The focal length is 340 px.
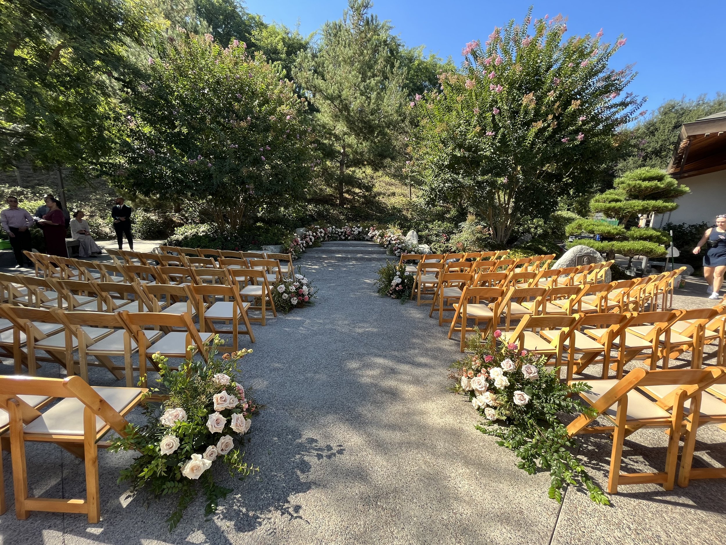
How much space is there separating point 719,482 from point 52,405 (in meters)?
4.96

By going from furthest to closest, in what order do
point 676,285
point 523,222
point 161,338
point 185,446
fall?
point 523,222 → point 676,285 → point 161,338 → point 185,446

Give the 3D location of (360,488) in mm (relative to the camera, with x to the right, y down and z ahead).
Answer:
(-17, 1354, 2164)

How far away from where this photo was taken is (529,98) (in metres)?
8.27

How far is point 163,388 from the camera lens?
324 cm

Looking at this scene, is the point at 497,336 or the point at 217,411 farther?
the point at 497,336

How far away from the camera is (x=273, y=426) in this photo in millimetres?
2721

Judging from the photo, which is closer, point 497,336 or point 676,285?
point 497,336

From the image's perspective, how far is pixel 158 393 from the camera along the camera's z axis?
2984mm

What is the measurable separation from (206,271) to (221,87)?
7.48 m

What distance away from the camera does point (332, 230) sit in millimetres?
14070

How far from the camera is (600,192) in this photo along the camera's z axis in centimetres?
2408

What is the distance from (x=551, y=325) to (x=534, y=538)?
158 centimetres

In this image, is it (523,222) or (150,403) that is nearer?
(150,403)

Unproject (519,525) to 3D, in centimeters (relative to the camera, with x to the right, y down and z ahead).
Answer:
(87, 141, 192)

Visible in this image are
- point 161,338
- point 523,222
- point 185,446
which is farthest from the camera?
point 523,222

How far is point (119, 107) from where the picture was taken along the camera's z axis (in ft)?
32.9

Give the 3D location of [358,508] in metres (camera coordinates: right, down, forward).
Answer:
(-0.02, 1.38, 2.02)

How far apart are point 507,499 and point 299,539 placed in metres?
1.24

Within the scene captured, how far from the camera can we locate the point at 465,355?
4176mm

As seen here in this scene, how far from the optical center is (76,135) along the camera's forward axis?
25.6ft

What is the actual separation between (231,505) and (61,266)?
4454mm

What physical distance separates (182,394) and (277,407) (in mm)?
925
